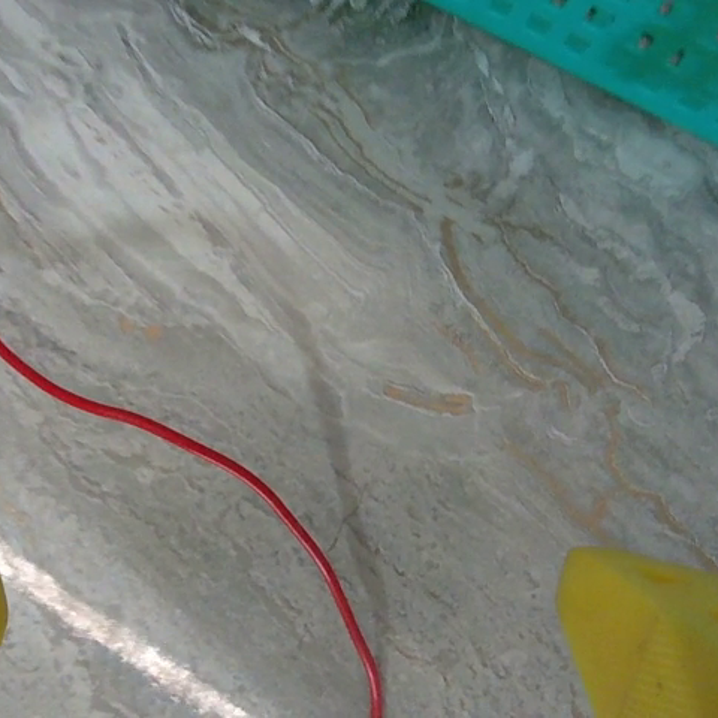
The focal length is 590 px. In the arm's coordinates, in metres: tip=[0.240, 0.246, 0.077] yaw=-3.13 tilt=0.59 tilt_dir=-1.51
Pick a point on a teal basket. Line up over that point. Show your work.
Teal basket: at (670, 56)
Spot straight below the gripper: (289, 528)
Offset right in the picture ≈ 0.107 m
Offset up in the picture ≈ 0.124 m
Picture right, in the arm's axes = (cos(yaw), sin(yaw)) = (cos(-3.13), sin(-3.13)) = (-1.000, -0.012)
Picture up, in the arm's axes = (-sin(yaw), cos(yaw)) = (0.012, -1.000)
Move = offset right × picture right + offset up × picture up = 0.107 × (-1.000, -0.012) + 0.124 × (0.012, -1.000) = (-0.106, -0.125) m
Goal = tip + move = (0.240, 0.246) + (-0.106, -0.125) = (0.134, 0.121) m
Distance to move = √((-0.106)² + (-0.125)²) = 0.164 m
Lined up before moving (within 0.02 m)? 0.164 ≥ 0.02, so no
